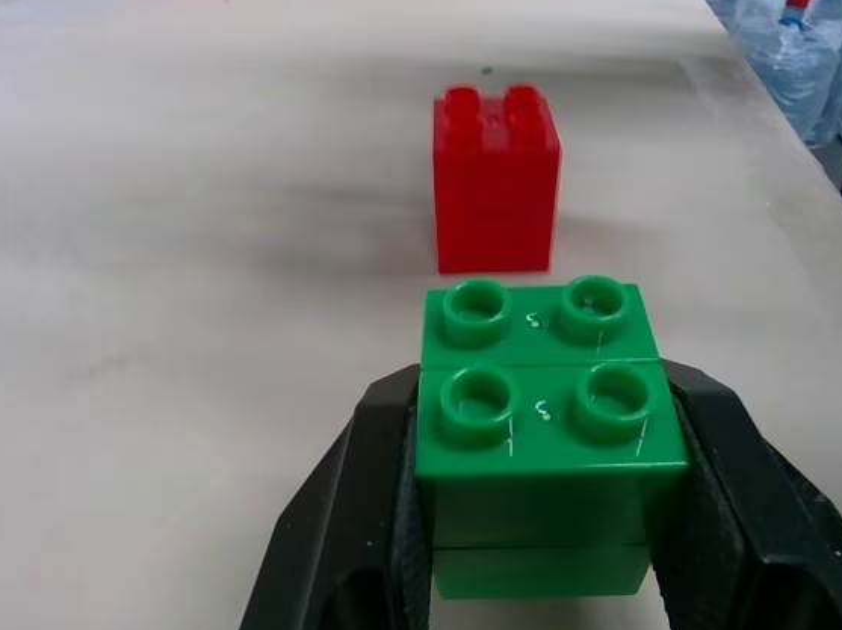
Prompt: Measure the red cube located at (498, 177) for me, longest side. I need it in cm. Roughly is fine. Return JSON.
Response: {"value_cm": 5}

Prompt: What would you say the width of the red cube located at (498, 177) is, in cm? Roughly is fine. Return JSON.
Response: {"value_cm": 3}

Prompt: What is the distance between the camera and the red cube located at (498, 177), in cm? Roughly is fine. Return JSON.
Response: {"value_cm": 15}

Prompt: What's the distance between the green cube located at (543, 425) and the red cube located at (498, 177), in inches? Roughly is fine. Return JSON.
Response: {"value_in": 3}

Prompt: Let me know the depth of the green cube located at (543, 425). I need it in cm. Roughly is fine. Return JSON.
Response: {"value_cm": 7}

